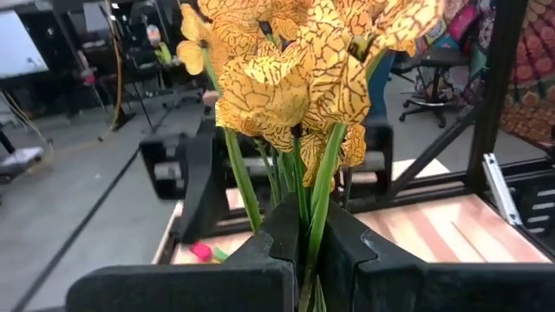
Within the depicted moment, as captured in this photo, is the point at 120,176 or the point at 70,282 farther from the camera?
the point at 120,176

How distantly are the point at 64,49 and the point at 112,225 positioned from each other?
3.298 metres

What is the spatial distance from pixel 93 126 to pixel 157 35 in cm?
170.8

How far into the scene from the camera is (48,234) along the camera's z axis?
2.198 metres

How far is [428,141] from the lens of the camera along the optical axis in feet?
8.267

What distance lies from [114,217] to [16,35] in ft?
11.512

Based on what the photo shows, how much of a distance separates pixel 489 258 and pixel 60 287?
2.214 metres

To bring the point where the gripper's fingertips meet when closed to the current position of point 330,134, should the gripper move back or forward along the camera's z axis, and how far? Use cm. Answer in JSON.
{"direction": "back", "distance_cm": 3.0}

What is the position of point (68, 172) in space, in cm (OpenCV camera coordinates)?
(-232.0, 15.5, 305.3)

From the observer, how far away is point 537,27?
1953 millimetres

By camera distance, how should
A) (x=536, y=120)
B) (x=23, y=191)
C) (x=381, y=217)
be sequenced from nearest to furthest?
(x=381, y=217) < (x=536, y=120) < (x=23, y=191)

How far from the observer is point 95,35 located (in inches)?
148.70

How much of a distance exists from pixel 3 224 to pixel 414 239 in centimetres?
323.9

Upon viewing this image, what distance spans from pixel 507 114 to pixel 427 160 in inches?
90.30

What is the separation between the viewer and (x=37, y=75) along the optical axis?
13.344ft

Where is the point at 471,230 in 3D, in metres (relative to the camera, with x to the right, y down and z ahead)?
(0.392, 0.148, 0.572)

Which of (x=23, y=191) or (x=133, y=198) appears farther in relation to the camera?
(x=23, y=191)

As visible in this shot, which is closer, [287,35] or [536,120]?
[287,35]

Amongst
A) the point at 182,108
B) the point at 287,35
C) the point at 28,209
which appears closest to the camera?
the point at 287,35

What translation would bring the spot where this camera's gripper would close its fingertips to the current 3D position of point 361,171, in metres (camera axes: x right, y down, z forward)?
(0.047, -0.010, 0.090)

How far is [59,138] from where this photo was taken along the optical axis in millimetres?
4012

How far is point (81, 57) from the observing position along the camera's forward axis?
3.548 meters

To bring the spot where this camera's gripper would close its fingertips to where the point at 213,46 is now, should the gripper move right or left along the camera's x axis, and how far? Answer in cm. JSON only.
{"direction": "left", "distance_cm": 3.3}

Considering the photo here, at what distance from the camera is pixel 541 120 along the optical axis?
6.771 ft

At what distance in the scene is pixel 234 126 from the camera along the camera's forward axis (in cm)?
8.5

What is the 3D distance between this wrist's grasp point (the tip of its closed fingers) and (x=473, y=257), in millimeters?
562

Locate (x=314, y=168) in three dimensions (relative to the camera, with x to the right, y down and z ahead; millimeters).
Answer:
(10, 3, 85)
